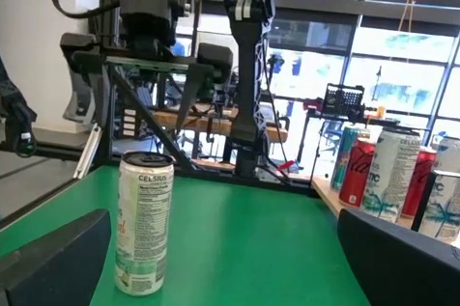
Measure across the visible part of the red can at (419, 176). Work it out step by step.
Real size ≈ 12.5 cm
Opposite edges: (407, 216), (429, 148)
Size in the image = sqrt((429 - 407)^2 + (216 - 148)^2) = 71 px
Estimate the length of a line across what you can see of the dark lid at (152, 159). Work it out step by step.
Real size ≈ 5.2 cm
Opposite edges: (123, 159), (172, 159)
Size in the image = 172 - 123 = 49 px
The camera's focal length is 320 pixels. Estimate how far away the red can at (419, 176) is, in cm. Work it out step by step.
Depth = focal length * real size / size in the image = 320 * 12.5 / 71 = 56.3 cm
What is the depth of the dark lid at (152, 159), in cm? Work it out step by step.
Depth = focal length * real size / size in the image = 320 * 5.2 / 49 = 34.0 cm
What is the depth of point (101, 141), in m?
0.822
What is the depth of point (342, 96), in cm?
334.6
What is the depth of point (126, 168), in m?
0.321
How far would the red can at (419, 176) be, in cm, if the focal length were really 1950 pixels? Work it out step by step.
Depth = focal length * real size / size in the image = 1950 * 12.5 / 71 = 343.3 cm
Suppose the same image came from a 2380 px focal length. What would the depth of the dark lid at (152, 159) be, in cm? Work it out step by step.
Depth = focal length * real size / size in the image = 2380 * 5.2 / 49 = 252.6 cm
